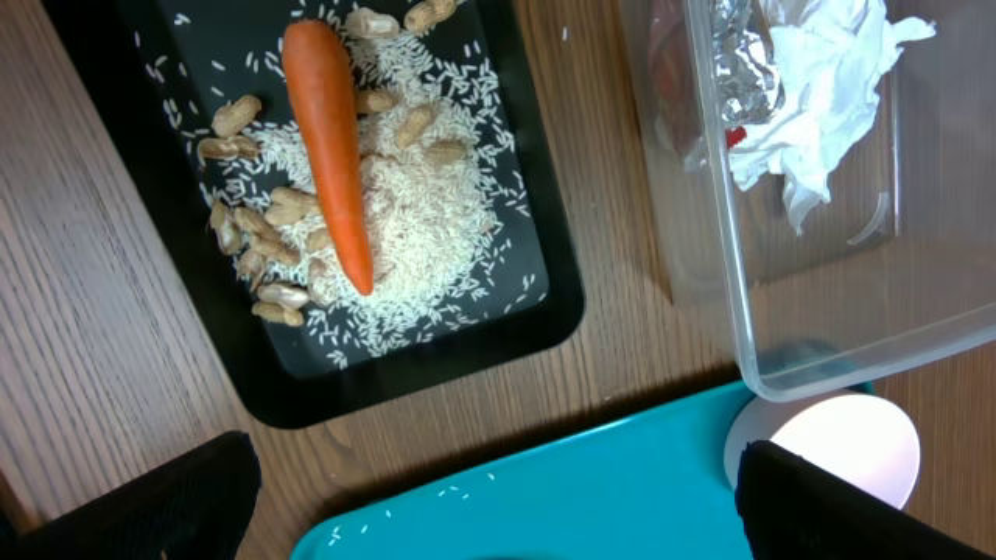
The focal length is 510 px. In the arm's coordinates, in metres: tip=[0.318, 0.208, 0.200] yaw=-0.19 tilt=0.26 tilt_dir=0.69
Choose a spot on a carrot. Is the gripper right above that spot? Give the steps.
Carrot: at (316, 59)
Where the gripper would land: (440, 252)
Error right in the picture: about -0.055 m
Error up in the picture: about 0.095 m
Picture right, in the arm's axes = (cos(yaw), sin(yaw)) = (cos(-0.19), sin(-0.19)) = (0.982, -0.189)
Picture up, in the arm's axes = (-sin(yaw), cos(yaw)) = (0.189, 0.982)
Move = error right * picture right + error up * picture up = -0.055 * (0.982, -0.189) + 0.095 * (0.189, 0.982) = (-0.036, 0.104) m
New position = tip + move = (0.318, 0.208) + (-0.036, 0.104) = (0.282, 0.312) m
Length of the move = sqrt((-0.036)^2 + 0.104^2) = 0.110 m
Lined up (within 0.02 m)? 0.110 >= 0.02, so no
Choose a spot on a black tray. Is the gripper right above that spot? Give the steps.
Black tray: at (291, 399)
Where the gripper would land: (440, 252)
Error right in the picture: about -0.086 m
Error up in the picture: about -0.081 m
Picture right, in the arm's axes = (cos(yaw), sin(yaw)) = (cos(-0.19), sin(-0.19)) = (0.982, -0.189)
Picture up, in the arm's axes = (-sin(yaw), cos(yaw)) = (0.189, 0.982)
Move = error right * picture right + error up * picture up = -0.086 * (0.982, -0.189) + (-0.081) * (0.189, 0.982) = (-0.100, -0.063) m
New position = tip + move = (0.318, 0.208) + (-0.100, -0.063) = (0.218, 0.145) m
Length of the move = sqrt((-0.100)^2 + (-0.063)^2) = 0.118 m
Lined up (within 0.02 m)? 0.118 >= 0.02, so no
